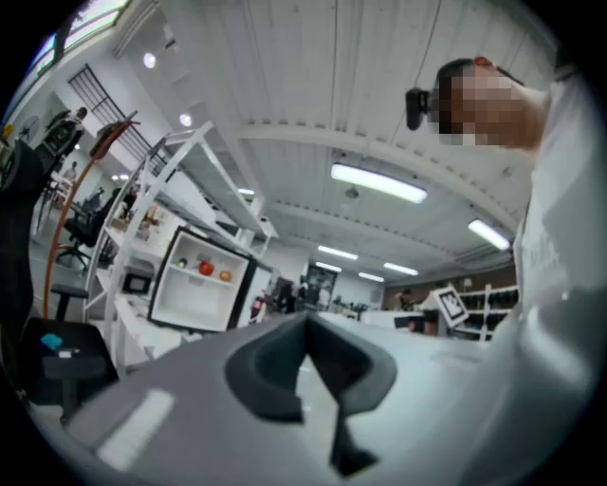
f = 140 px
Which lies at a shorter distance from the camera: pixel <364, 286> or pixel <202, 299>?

pixel <202, 299>

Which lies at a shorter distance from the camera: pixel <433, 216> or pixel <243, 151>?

pixel <243, 151>

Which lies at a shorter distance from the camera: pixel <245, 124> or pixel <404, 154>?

pixel <404, 154>

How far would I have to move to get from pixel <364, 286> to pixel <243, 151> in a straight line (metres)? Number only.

6.47

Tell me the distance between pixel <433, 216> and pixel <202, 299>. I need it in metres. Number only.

3.37

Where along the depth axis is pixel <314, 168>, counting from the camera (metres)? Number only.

2.09

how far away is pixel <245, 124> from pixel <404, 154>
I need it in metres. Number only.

2.08

